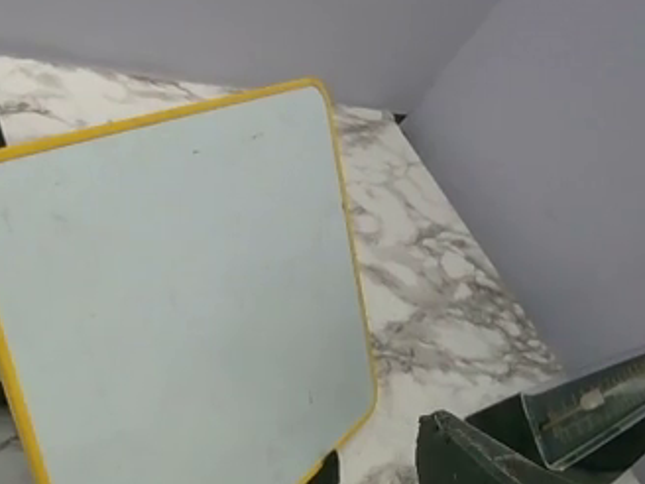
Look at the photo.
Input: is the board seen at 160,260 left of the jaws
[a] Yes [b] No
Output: [a]
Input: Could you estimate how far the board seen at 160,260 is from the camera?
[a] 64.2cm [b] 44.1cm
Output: [b]
